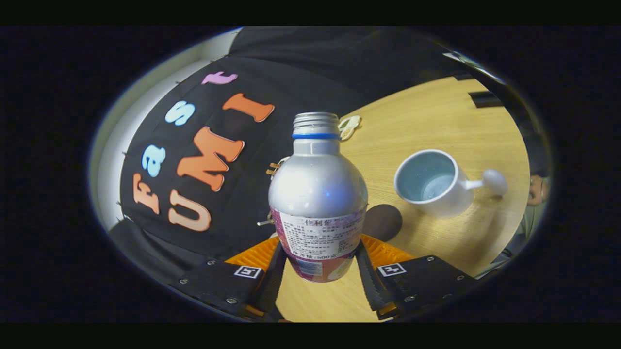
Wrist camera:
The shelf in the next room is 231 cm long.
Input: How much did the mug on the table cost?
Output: Can't tell from the photo.
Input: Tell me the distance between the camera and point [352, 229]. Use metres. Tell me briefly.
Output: Close to 0.087 meters.
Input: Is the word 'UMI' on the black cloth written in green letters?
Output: No, the letters are orange.
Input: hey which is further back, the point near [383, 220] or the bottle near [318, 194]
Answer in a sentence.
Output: That would be the point near [383, 220].
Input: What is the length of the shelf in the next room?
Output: The shelf in the next room is 231 cm long.
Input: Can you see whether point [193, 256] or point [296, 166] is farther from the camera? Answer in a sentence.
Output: Point [193, 256] is the more distant one.
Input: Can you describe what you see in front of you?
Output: A gripper is holding a silver bottle with a printed label above a light wooden table. A mug sits to the right, and on the left a black cloth carries colorful letters spelling 'Fast UMI'. The view is a rounded fisheye image with dark edges.
